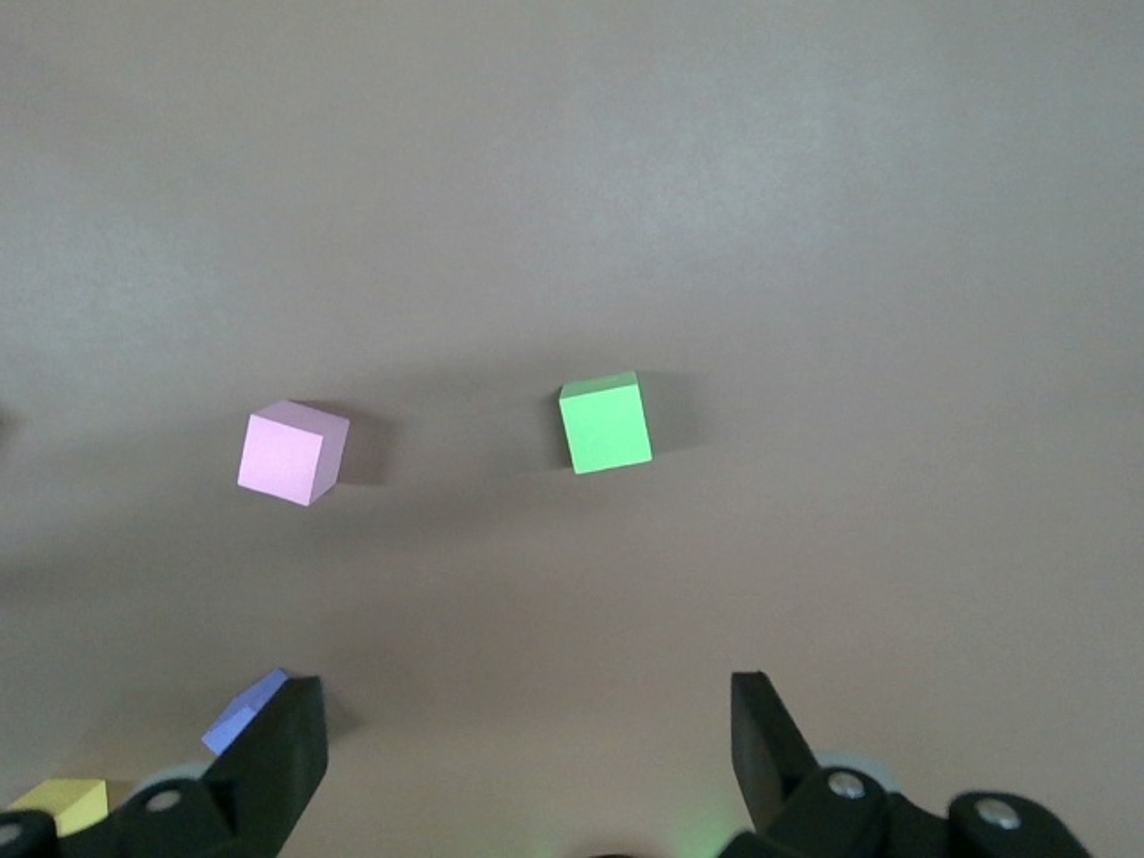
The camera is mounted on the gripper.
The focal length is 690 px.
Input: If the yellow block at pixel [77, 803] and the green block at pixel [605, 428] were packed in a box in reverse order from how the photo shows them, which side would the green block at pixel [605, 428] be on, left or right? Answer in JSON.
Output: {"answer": "left"}
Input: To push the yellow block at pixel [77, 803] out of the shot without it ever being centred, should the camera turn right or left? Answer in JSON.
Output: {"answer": "right"}
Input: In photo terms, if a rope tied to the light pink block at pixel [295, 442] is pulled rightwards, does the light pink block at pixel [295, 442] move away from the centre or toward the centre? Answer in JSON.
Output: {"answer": "toward the centre"}
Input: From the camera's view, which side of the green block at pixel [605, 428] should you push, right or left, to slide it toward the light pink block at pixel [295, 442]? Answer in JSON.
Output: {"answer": "right"}
